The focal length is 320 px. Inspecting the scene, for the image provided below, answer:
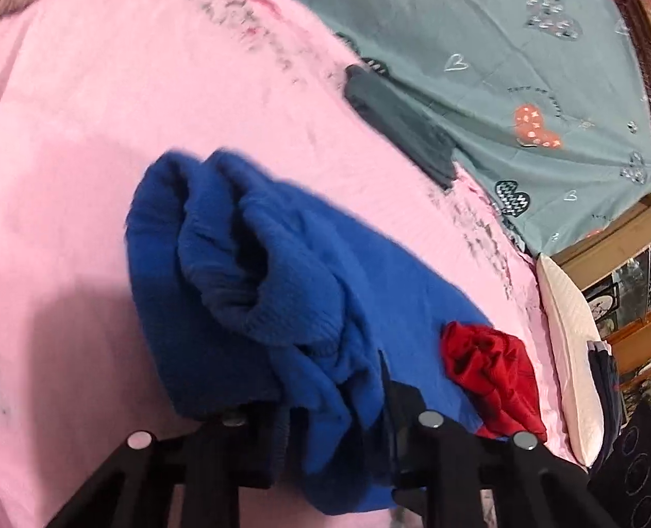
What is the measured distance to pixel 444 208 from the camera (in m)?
0.49

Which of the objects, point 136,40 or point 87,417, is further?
point 136,40

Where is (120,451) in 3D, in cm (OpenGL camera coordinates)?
(-5.2, -4.6, -5.7)

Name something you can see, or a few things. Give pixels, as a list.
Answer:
- pink flowery sheet (48,158)

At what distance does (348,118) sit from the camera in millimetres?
399

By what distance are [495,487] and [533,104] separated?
82.3 centimetres

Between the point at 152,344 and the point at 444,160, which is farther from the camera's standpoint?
the point at 444,160

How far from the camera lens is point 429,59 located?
1.803 feet

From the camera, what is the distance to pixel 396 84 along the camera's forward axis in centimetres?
58.5

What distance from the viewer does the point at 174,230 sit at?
3.89 inches

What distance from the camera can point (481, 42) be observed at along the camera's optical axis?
1.623ft

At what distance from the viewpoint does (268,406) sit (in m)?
0.08

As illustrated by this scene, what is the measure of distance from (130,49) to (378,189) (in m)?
0.30

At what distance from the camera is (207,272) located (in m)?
0.09

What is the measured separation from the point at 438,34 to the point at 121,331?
71.6 centimetres

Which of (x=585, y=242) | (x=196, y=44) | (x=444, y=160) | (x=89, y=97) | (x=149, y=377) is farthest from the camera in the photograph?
(x=585, y=242)

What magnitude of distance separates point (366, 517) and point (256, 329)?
130mm

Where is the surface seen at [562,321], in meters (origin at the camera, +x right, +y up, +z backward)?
(0.679, -0.158, -0.712)
